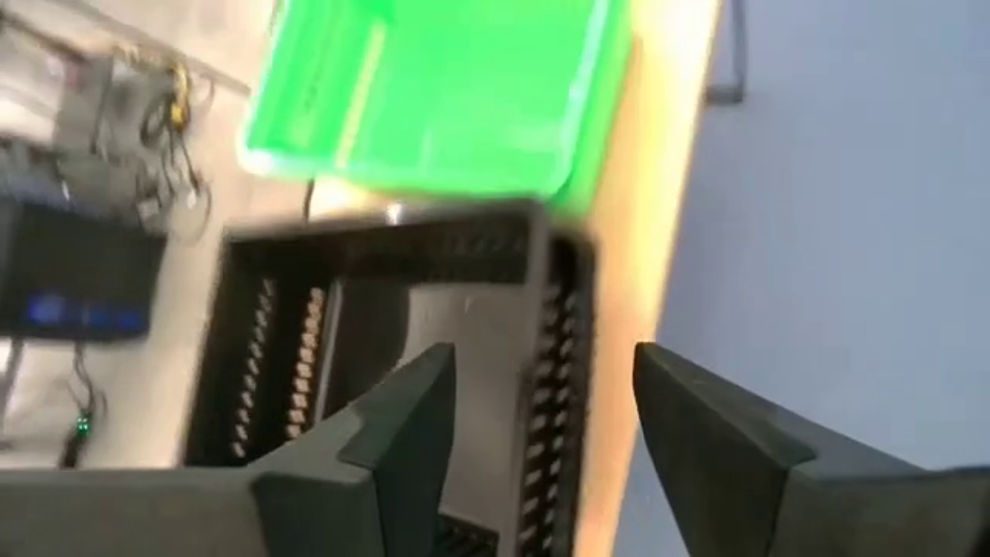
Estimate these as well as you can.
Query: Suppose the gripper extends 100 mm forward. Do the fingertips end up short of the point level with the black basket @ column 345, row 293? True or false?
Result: True
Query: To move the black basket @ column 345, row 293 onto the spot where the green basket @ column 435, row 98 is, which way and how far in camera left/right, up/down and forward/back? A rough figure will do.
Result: Right 42 mm, up 98 mm and forward 9 mm
